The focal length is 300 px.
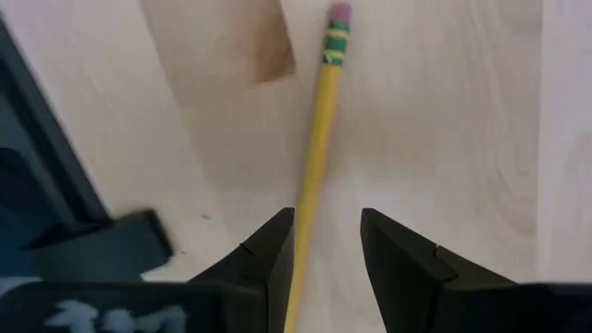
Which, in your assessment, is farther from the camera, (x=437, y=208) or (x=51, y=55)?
(x=437, y=208)

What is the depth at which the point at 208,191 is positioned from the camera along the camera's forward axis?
123mm

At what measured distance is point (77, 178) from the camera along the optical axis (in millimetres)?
117

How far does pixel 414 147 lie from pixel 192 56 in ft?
0.307

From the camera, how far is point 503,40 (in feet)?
0.370

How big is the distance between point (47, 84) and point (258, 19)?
0.257 feet

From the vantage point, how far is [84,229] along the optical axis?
0.118m

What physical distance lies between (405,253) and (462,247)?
9.4cm

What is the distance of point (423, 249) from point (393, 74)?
0.070m

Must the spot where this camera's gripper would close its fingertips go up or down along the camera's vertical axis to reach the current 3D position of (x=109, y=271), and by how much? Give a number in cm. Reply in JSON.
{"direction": "down", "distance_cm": 2.4}

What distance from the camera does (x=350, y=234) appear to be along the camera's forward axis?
0.136 meters

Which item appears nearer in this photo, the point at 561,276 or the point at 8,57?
the point at 8,57

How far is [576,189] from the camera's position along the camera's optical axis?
0.452 ft

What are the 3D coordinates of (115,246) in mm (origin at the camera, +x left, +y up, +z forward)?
(74, -32, 120)

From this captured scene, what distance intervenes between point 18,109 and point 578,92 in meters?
0.218

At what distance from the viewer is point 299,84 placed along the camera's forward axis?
0.368 feet

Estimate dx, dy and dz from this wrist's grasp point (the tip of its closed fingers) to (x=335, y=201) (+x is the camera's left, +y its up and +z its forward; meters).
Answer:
(-0.006, 0.004, 0.020)

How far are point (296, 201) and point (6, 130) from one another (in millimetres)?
112

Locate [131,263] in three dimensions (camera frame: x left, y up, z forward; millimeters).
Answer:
(68, -39, 122)

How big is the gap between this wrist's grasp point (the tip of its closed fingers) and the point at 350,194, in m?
0.024

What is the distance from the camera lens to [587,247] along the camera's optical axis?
0.491ft

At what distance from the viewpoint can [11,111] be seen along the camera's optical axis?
10.7 cm

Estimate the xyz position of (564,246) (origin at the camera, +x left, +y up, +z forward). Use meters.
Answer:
(-0.135, -0.040, 0.148)

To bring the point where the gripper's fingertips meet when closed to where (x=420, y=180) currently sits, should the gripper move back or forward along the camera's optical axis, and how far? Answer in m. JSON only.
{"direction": "forward", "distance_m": 0.020}

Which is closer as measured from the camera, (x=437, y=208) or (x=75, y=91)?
(x=75, y=91)
